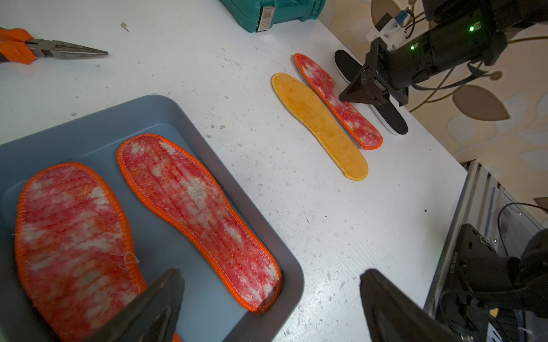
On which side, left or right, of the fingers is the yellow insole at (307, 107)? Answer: From the hand's current position, the yellow insole at (307, 107) is to the right.
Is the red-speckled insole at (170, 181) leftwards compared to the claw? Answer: Yes.
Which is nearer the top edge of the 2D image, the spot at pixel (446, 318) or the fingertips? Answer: The fingertips are closer to the top edge than the spot at pixel (446, 318).
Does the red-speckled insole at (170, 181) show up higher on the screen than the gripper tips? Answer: Yes.
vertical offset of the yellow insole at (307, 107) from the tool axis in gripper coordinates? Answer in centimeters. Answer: In gripper coordinates, the vertical correction needed to align with the yellow insole at (307, 107) is 2.6 centimeters up.
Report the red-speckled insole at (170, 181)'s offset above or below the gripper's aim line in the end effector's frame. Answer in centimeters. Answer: The up/down move of the end effector in its own frame that lines it up with the red-speckled insole at (170, 181) is 2.1 centimeters down.
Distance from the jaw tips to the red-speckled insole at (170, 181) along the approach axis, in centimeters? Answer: The forward distance from the fingertips along the tool axis to the red-speckled insole at (170, 181) is 12.7 centimeters.
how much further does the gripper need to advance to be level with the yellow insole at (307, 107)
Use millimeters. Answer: For the fingertips to be even with the yellow insole at (307, 107), the arm must advance 295 millimeters.
